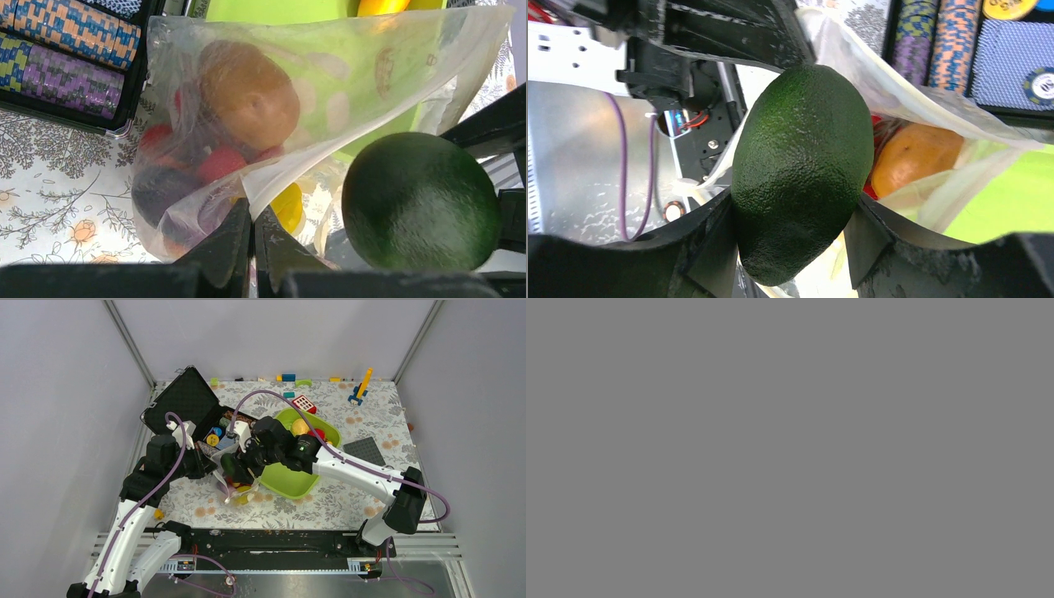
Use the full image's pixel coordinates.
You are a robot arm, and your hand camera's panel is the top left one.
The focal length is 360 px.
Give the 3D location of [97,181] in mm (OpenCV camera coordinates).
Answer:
(-148, 29, 312)

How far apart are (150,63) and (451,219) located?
0.254m

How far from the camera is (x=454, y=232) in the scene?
12.9 centimetres

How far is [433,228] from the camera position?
0.427 feet

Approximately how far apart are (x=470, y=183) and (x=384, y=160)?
1.29 inches

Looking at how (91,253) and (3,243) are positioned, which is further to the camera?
(91,253)

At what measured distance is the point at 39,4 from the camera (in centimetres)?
25.3

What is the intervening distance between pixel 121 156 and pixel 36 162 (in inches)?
2.65

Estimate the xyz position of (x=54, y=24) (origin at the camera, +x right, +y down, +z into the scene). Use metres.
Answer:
(-0.154, -0.091, 0.259)

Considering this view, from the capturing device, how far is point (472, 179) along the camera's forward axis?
0.447ft

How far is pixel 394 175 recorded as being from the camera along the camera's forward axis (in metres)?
0.140

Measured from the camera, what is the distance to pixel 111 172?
319 millimetres

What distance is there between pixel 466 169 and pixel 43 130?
0.305 m

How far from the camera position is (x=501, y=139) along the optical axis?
147mm

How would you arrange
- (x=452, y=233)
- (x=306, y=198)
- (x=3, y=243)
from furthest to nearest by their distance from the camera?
(x=306, y=198), (x=3, y=243), (x=452, y=233)

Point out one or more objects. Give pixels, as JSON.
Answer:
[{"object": "yellowish ball", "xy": [288, 205]}, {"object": "orange-brown fruit", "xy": [248, 95]}]

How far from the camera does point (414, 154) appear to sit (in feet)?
0.465

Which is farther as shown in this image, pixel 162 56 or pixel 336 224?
pixel 336 224
